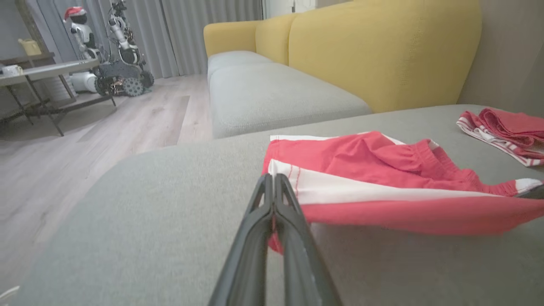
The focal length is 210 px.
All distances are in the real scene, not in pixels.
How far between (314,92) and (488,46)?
23.14 inches

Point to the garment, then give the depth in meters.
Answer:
[382, 170], 0.287 meters

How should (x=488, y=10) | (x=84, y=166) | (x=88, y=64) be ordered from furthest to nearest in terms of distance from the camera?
(x=88, y=64), (x=84, y=166), (x=488, y=10)

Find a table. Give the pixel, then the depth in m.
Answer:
(42,69), 1.379 m

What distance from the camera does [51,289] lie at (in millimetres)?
197

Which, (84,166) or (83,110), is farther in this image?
(83,110)

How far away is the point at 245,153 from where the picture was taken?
1.299ft

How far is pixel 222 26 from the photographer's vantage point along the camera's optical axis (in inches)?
95.07

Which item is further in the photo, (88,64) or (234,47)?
(234,47)

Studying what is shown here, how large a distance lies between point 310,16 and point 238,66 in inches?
21.47

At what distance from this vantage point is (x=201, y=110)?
175.4 centimetres

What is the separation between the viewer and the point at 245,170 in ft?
1.136

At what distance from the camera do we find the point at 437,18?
57.2 centimetres

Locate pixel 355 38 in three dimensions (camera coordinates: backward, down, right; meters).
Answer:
(-0.814, -0.496, 0.335)

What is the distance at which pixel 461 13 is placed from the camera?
1.902 ft

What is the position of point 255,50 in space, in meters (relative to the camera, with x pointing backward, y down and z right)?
(-2.511, -1.365, -0.197)

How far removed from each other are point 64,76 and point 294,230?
3.397 meters

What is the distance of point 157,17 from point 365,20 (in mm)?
3174

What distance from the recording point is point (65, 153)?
1231mm
